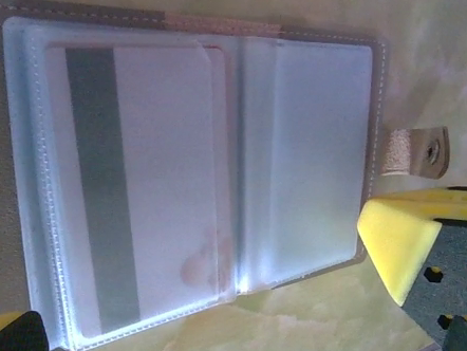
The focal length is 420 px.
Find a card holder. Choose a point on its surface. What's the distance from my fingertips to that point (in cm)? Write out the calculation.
Where the fingertips would meet: pixel (245, 309), depth ≈ 9.5 cm
Card holder: pixel (167, 166), depth ≈ 13.0 cm
Forward = object depth - fingertip depth = 13.0 - 9.5 = 3.5 cm
Right of the fingertips ≈ -2.4 cm
Down from the fingertips ≈ -3.4 cm
Total distance = √(forward² + right² + down²) = √(3.5² + (-2.4)² + (-3.4)²) = 5.4 cm
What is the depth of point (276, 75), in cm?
14.6
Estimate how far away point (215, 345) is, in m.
0.168
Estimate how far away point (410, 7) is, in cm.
19.0
